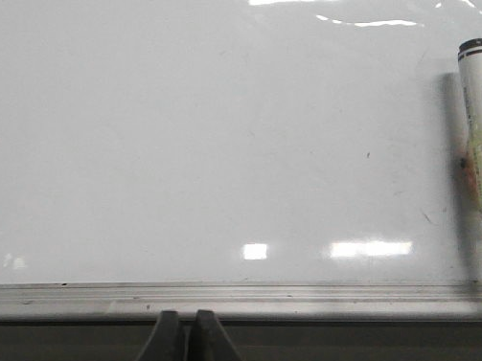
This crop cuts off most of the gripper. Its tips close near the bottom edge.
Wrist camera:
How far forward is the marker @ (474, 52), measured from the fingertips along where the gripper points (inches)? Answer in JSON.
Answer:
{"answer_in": 6.8}
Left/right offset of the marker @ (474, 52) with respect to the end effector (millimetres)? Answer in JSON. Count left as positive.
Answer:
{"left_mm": -160}
